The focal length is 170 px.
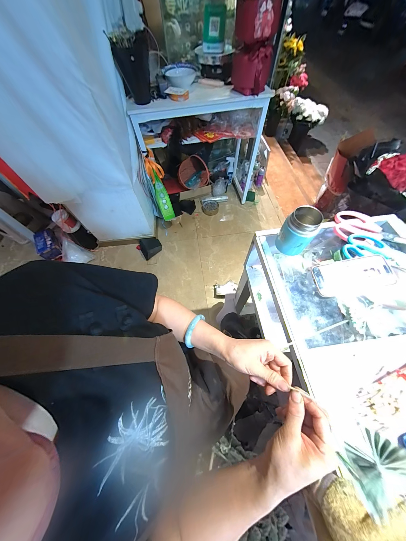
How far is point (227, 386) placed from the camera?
0.464 m

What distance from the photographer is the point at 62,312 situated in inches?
6.95

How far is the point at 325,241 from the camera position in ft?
1.722

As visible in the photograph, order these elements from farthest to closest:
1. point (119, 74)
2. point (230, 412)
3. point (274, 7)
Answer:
1. point (119, 74)
2. point (274, 7)
3. point (230, 412)

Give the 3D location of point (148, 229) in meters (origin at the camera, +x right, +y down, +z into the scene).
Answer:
(-0.410, -0.310, 1.310)

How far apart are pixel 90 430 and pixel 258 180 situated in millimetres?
1825

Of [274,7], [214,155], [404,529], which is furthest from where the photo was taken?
[214,155]

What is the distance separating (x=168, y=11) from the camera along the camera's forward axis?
40.75 inches

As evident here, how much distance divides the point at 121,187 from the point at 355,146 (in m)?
1.402

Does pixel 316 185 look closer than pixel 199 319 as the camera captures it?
No

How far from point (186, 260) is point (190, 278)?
0.550 feet

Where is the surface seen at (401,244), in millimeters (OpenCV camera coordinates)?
(503, -66, 439)

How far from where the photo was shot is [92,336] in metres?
0.186

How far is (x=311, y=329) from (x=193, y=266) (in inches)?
39.76

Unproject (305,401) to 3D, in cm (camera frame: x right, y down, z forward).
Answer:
(14.6, 18.6, 24.6)

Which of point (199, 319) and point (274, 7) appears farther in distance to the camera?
point (274, 7)

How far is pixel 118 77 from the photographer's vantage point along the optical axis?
85.9 cm

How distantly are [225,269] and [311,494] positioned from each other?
1058 mm

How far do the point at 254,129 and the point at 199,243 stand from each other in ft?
2.693

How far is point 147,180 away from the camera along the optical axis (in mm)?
1141

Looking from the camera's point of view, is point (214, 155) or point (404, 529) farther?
point (214, 155)

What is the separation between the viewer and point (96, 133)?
0.777m

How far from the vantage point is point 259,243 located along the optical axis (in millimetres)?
460
